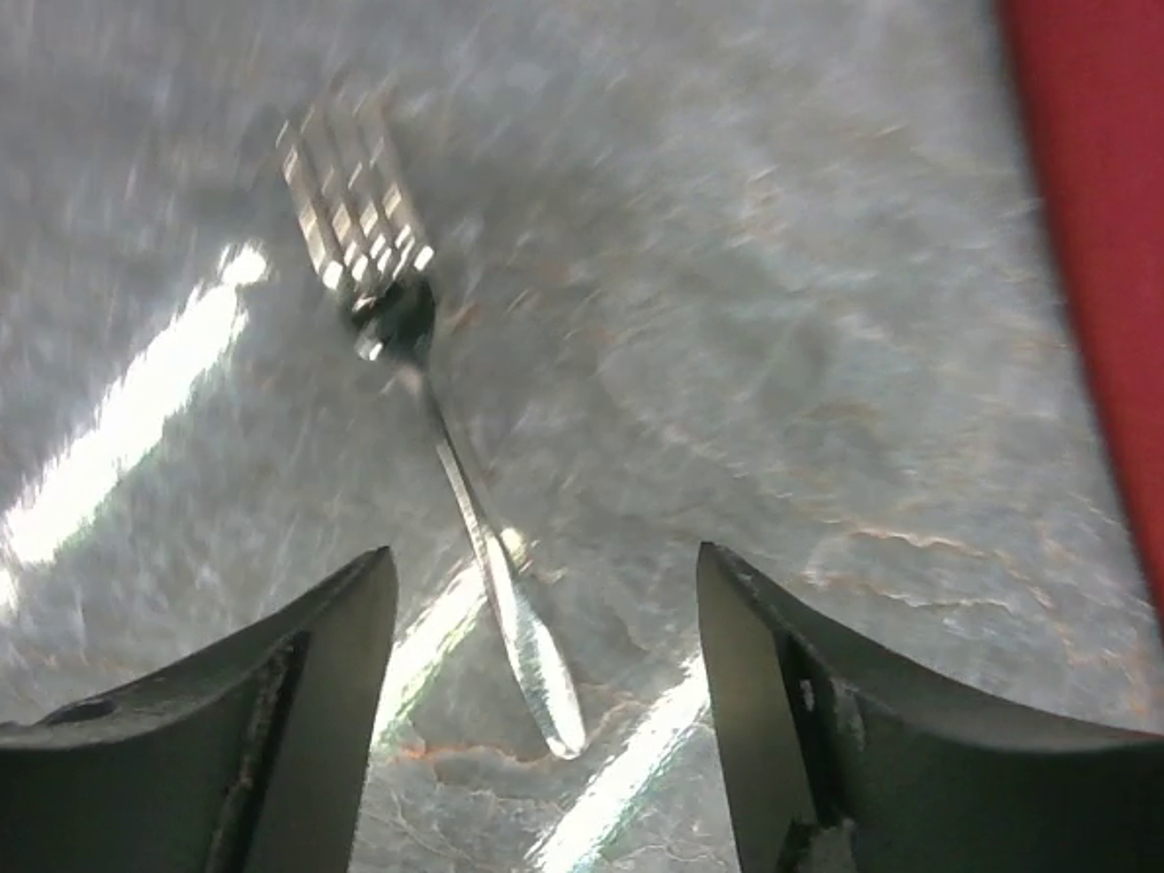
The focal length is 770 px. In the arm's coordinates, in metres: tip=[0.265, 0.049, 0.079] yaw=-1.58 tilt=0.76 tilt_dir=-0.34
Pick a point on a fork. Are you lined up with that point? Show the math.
Fork: pixel (370, 249)
Spot straight below the gripper: (472, 497)
Error right in the image ~ -0.026 m
Error up in the image ~ 0.066 m
Image right, in the arm's axes = (cos(yaw), sin(yaw)) = (cos(-1.58), sin(-1.58)) = (-0.009, -1.000)
Image up, in the arm's axes = (-sin(yaw), cos(yaw)) = (1.000, -0.009)
Move = error right * image right + error up * image up = -0.026 * (-0.009, -1.000) + 0.066 * (1.000, -0.009) = (0.066, 0.025) m
Target = tip + move = (0.265, 0.049) + (0.066, 0.025) = (0.331, 0.074) m
Length of the move = sqrt(0.066**2 + 0.025**2) = 0.071 m
Lined up (within 0.02 m)? 0.071 >= 0.02, so no
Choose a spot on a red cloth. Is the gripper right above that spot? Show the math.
Red cloth: pixel (1086, 57)
Spot straight below the gripper: (472, 497)
Error right in the image ~ 0.198 m
Error up in the image ~ 0.132 m
Image right, in the arm's axes = (cos(yaw), sin(yaw)) = (cos(-1.58), sin(-1.58)) = (-0.009, -1.000)
Image up, in the arm's axes = (-sin(yaw), cos(yaw)) = (1.000, -0.009)
Move = error right * image right + error up * image up = 0.198 * (-0.009, -1.000) + 0.132 * (1.000, -0.009) = (0.130, -0.199) m
Target = tip + move = (0.265, 0.049) + (0.130, -0.199) = (0.395, -0.150) m
Length of the move = sqrt(0.130**2 + (-0.199)**2) = 0.238 m
Lined up (within 0.02 m)? 0.238 >= 0.02, so no
